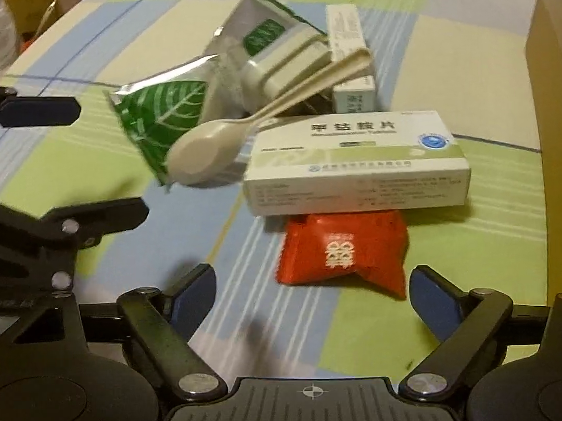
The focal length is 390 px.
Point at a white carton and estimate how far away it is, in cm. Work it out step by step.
Location: (375, 159)
Opposite edges: (247, 168), (463, 156)
Apparent size = √((463 − 247)² + (168 − 156)²) = 216 px
True size ≈ 11.7 cm
Distance = focal length × true size / apparent size = 390 × 11.7 / 216 = 21.1 cm
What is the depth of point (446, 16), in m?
0.367
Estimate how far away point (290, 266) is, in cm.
19.9
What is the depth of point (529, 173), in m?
0.236
